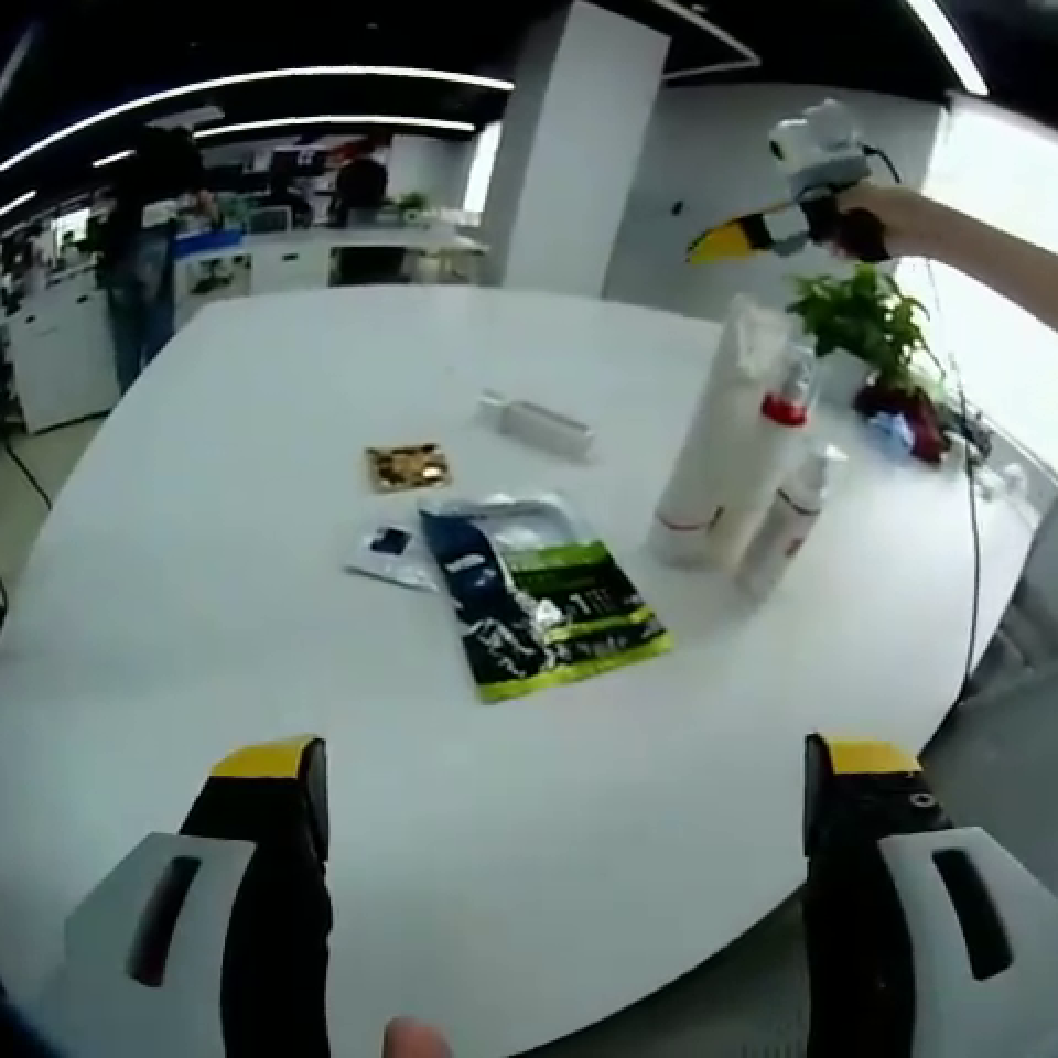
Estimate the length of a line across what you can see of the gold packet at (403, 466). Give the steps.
True span ~ 6.4 cm
Opposite edges: (369, 470), (449, 463)
Apparent span = sqrt((449 - 369)**2 + (470 - 463)**2) = 80 px
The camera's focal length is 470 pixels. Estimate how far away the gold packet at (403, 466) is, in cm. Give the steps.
Depth = focal length * true span / apparent span = 470 * 6.4 / 80 = 37.6 cm
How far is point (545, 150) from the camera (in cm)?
191.6
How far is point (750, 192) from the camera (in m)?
2.079
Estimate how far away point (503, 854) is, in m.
0.161
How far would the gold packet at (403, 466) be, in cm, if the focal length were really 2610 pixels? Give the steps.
Depth = focal length * true span / apparent span = 2610 * 6.4 / 80 = 208.8 cm
